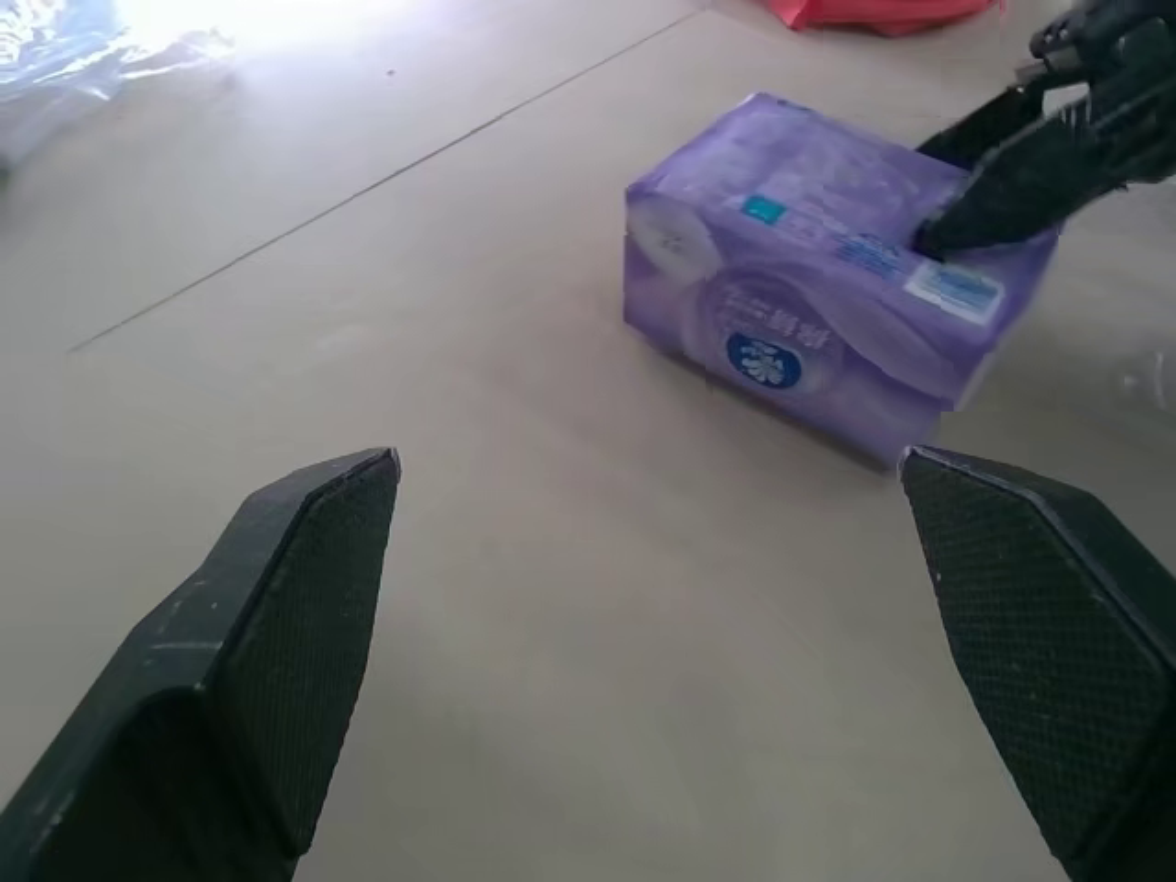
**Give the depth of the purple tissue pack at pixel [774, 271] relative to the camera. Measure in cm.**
21.5

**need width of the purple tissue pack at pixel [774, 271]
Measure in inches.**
4.6

